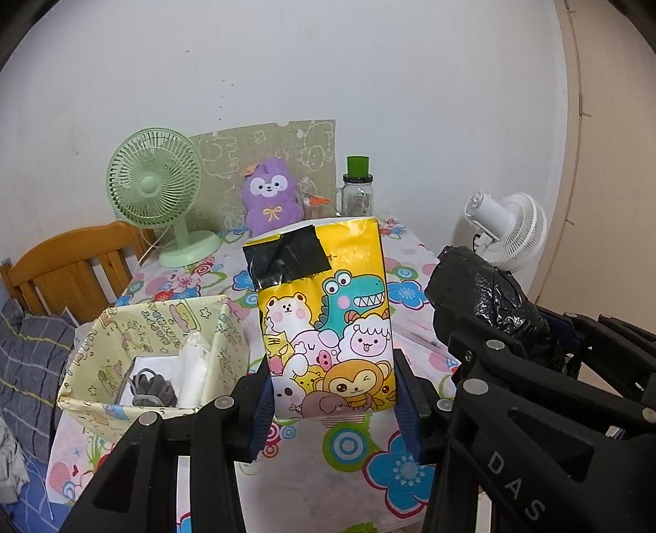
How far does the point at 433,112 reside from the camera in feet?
2.182

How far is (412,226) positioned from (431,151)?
259mm

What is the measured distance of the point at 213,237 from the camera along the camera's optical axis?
63.1cm

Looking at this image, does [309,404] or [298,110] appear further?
[298,110]

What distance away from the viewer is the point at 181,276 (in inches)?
20.15

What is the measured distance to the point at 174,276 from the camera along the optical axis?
513 mm

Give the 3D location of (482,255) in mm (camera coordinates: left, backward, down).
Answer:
(-506, -766, -44)

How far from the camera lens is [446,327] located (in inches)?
4.48

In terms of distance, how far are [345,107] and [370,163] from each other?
18.0cm

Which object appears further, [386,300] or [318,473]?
[318,473]

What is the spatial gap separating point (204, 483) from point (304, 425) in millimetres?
234

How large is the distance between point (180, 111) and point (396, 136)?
60.5 centimetres

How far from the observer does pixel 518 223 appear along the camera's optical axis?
2.149ft

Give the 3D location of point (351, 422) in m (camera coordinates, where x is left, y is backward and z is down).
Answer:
(-0.024, -0.242, 0.162)

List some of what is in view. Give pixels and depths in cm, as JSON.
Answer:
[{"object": "yellow pack", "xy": [326, 324], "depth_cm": 9.2}, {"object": "box", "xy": [158, 324], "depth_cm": 27.8}, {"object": "table", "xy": [313, 470], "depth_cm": 19.6}]

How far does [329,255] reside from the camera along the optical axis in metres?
0.093

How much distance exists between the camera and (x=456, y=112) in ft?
2.202

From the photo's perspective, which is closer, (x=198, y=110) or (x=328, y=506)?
(x=328, y=506)
